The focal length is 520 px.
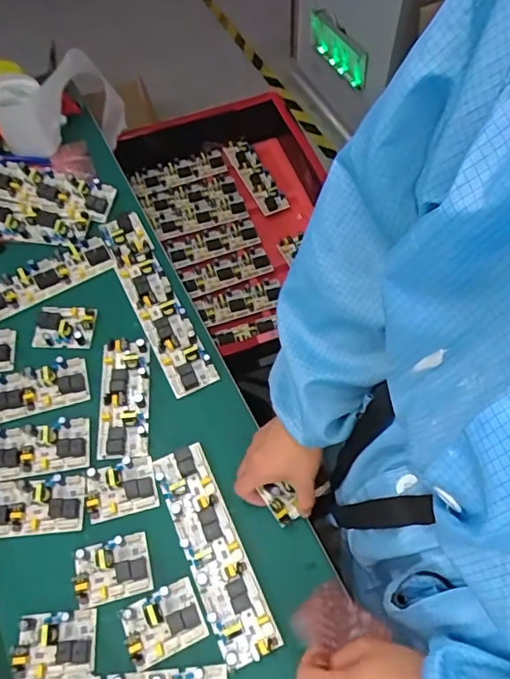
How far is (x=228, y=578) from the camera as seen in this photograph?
57.1 cm

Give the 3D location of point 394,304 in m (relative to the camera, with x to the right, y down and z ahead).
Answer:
(0.088, -0.022, 0.327)

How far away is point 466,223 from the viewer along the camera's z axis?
0.240 metres

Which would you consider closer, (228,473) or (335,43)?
(228,473)

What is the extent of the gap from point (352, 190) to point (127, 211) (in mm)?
527

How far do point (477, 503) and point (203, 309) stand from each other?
2.721ft

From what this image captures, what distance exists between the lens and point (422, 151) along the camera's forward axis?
0.342m

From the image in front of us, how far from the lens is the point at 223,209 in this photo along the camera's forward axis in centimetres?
120.9

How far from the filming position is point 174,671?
53.7cm

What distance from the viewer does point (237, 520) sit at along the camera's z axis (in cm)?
61.1

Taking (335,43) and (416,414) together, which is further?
(335,43)

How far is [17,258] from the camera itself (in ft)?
2.615

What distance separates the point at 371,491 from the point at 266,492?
15.5 cm

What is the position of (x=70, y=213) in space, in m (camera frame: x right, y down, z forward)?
(-0.299, -0.203, 0.838)

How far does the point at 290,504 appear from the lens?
596mm

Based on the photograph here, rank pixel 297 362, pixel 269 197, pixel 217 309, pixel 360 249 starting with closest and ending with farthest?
pixel 360 249
pixel 297 362
pixel 217 309
pixel 269 197

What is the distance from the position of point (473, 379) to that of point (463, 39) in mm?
190

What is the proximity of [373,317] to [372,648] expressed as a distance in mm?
290

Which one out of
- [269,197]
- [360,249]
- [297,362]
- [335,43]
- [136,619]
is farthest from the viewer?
[335,43]

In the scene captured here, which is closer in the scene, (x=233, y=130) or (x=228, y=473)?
(x=228, y=473)

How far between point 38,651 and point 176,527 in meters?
0.183

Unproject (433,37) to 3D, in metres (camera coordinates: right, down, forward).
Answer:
(0.101, -0.170, 0.291)

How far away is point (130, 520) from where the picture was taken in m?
0.611
